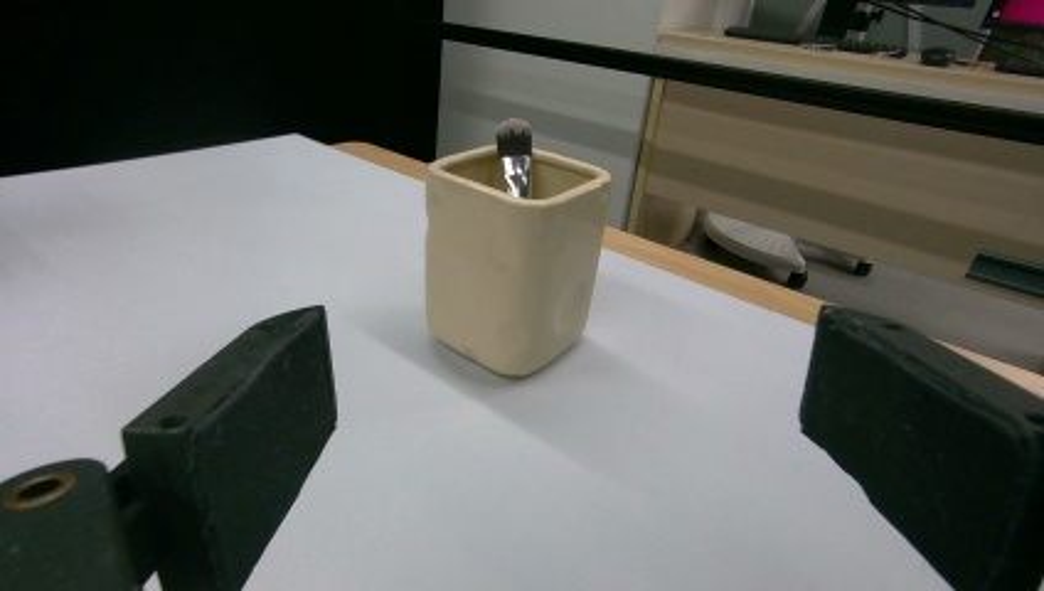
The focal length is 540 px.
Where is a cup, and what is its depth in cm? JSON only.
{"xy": [513, 247], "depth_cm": 25.1}
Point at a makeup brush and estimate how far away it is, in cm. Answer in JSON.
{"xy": [513, 129], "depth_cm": 30.9}
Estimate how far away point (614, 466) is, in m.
0.249
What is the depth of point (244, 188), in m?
0.515
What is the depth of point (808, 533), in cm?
22.5
